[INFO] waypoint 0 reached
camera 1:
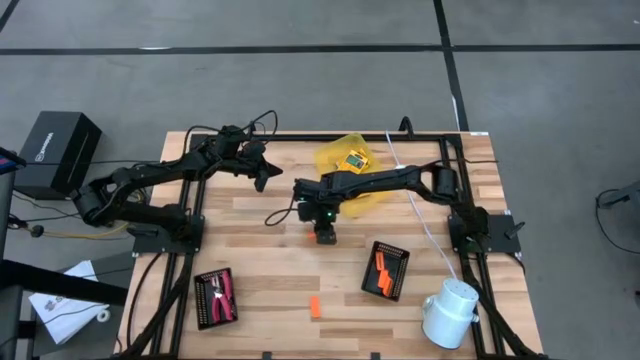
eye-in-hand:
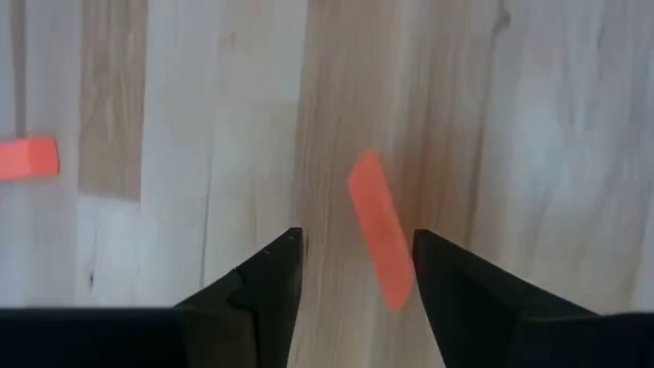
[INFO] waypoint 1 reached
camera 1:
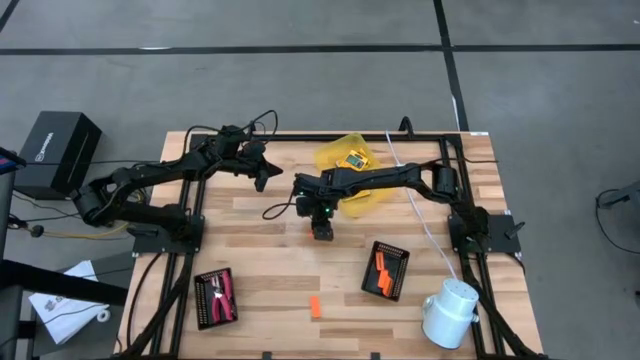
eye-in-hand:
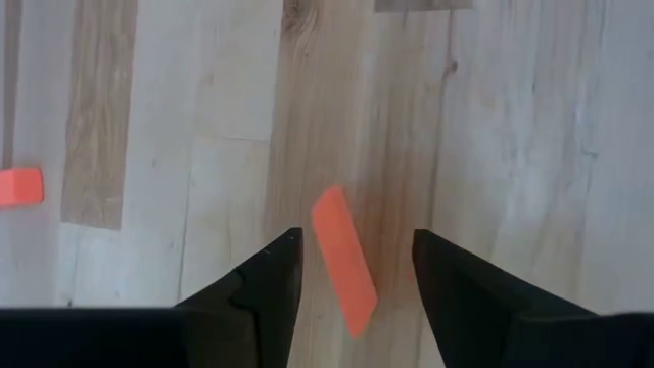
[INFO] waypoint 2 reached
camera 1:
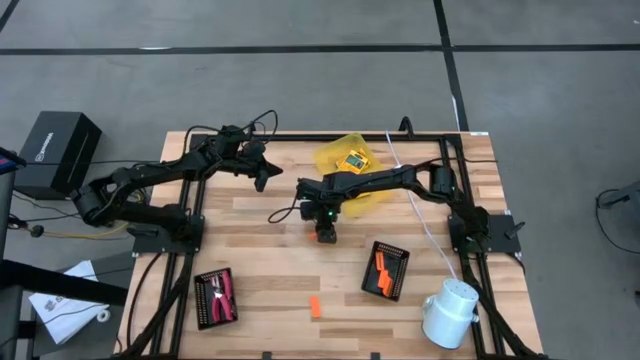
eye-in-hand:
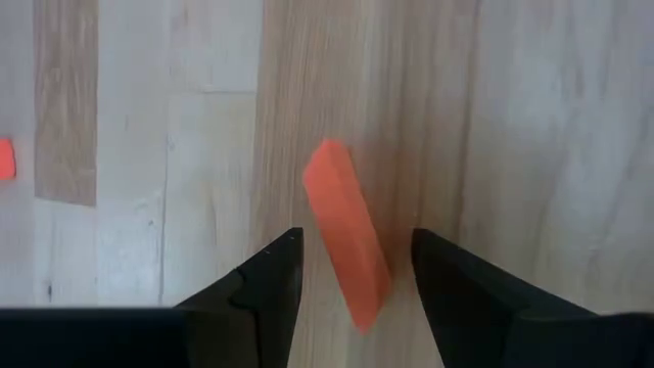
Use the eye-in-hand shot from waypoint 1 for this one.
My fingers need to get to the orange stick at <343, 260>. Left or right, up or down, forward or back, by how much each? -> left by 0.1 inches; down by 1.1 inches; forward by 1.3 inches
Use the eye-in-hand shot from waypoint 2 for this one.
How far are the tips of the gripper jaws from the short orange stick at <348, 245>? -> ~0.2 inches
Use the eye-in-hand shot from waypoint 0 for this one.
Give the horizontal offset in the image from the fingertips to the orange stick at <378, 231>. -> right by 0.4 inches
